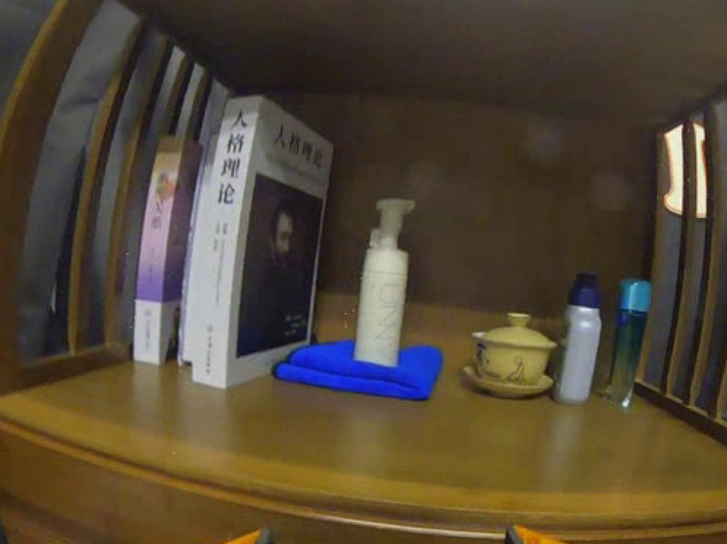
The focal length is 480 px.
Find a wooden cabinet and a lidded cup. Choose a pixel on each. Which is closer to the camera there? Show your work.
Wooden cabinet: pixel (54, 521), depth: about 21.6 cm
Lidded cup: pixel (514, 353), depth: about 41.4 cm
Comparison: 21.6 < 41.4
Closer: wooden cabinet
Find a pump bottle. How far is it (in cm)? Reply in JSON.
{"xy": [383, 287], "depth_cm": 44.1}
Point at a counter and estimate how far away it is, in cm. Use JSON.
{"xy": [405, 455], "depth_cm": 27.2}
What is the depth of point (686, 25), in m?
0.23
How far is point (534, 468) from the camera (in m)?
0.26
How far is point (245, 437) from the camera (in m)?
0.27
